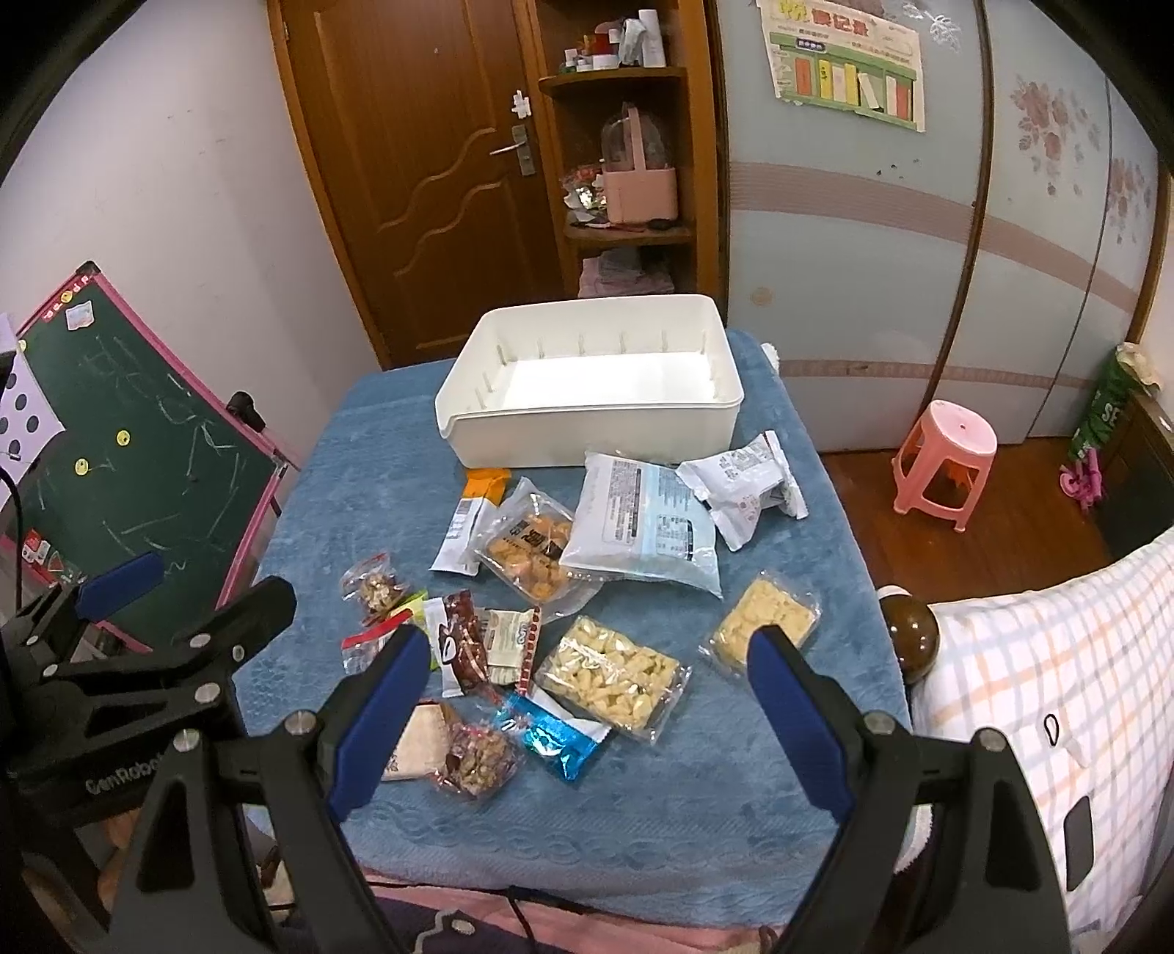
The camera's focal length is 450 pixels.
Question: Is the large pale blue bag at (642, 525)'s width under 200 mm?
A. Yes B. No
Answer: A

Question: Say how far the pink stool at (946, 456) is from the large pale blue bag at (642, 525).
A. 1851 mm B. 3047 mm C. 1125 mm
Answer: C

